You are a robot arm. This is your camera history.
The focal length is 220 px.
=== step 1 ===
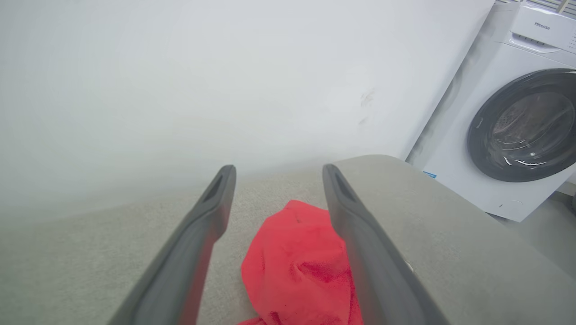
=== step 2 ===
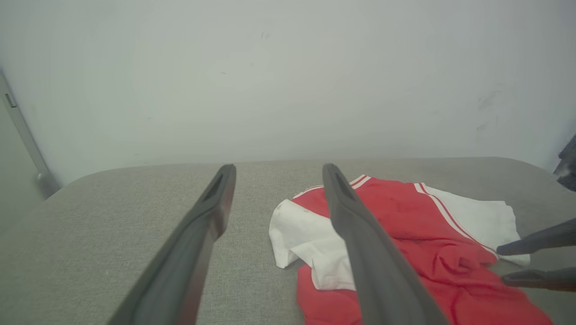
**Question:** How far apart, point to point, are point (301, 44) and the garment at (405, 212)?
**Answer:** 0.459 meters

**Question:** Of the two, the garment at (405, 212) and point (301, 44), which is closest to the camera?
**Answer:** The garment at (405, 212)

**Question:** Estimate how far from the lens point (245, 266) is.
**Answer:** 0.240 meters

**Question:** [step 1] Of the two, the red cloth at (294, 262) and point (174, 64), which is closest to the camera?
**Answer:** The red cloth at (294, 262)

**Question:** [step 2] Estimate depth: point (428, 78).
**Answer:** 0.639 meters

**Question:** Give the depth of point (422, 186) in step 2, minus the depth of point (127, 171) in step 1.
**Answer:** -0.099 meters

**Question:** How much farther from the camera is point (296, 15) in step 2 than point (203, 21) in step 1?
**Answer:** 0.145 meters

